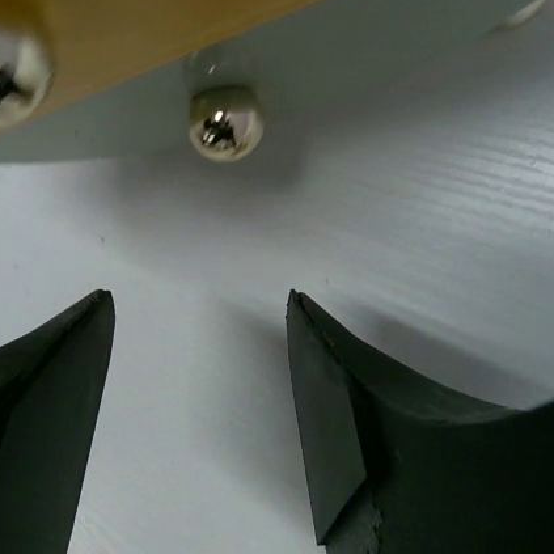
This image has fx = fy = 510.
Is the metal knob at (225, 114) left or right of the gripper, and by how much? Answer in cm.
Answer:
right 0.7
Forward distance along the tool axis, fingertips to the metal knob at (225, 114)? Answer in cm.
Answer:
4.1
